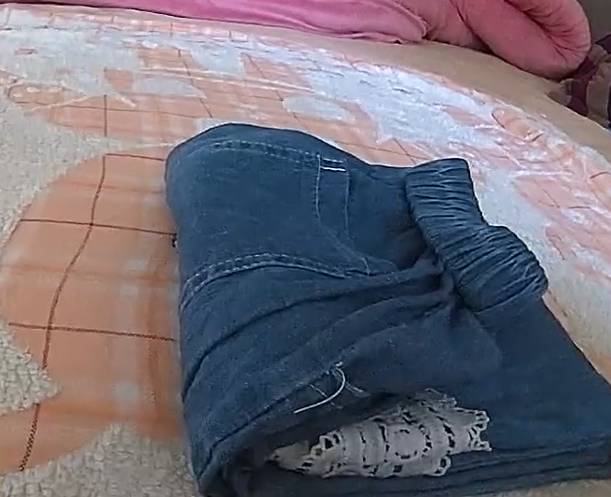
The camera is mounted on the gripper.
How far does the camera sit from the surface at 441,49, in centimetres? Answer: 116.3 centimetres from the camera.
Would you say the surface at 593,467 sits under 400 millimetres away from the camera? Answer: Yes.
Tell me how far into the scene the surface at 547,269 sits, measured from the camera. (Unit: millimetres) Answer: It's roughly 358 millimetres from the lens.
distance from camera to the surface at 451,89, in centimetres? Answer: Somewhere near 71.7 centimetres.
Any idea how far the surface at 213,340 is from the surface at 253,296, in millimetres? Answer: Just about 18 millimetres.
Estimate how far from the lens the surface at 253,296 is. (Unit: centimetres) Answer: The depth is 17.2 centimetres.
